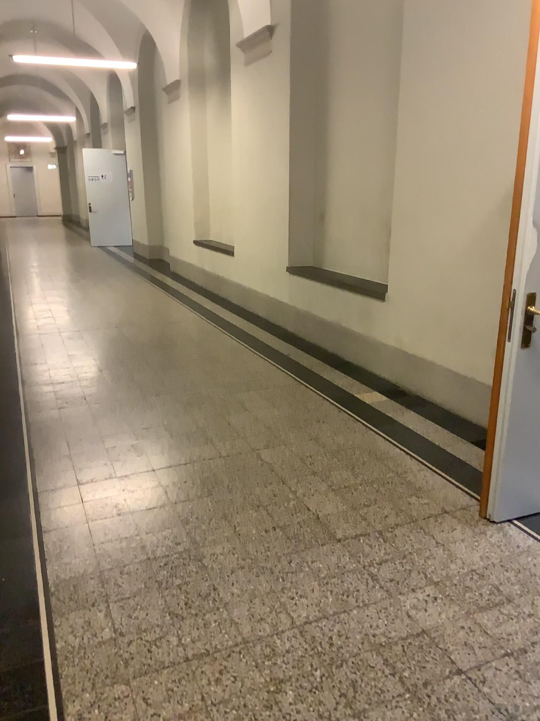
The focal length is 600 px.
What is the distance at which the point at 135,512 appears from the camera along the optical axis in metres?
2.84

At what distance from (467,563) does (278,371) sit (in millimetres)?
2720

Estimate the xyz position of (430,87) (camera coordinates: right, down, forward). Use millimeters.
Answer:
(1076, -1765, 3977)

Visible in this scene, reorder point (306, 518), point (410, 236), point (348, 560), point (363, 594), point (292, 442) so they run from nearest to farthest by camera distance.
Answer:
point (363, 594) < point (348, 560) < point (306, 518) < point (292, 442) < point (410, 236)

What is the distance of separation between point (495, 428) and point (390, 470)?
78 cm

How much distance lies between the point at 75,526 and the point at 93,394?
71.5 inches

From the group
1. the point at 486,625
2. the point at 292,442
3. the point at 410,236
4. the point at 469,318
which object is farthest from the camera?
the point at 410,236

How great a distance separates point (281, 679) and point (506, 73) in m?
3.23

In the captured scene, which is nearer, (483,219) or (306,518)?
(306,518)

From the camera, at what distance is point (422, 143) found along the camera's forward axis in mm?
4117

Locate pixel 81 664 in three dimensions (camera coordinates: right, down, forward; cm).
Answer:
(-61, 102, 195)

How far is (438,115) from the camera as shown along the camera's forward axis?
12.9 ft

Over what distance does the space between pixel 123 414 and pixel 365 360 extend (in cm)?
206

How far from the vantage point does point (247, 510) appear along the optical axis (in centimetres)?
287

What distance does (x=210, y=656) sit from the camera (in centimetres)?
199

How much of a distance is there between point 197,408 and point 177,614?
2057 millimetres

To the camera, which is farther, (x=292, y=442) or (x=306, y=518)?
(x=292, y=442)

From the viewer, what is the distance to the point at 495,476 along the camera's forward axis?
106 inches

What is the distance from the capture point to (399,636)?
2076 mm

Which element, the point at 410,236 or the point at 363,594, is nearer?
the point at 363,594

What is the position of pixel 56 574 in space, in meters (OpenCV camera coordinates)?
(-0.85, 0.89, 2.40)

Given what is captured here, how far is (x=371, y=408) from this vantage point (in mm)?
4207

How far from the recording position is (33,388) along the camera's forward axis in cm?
453
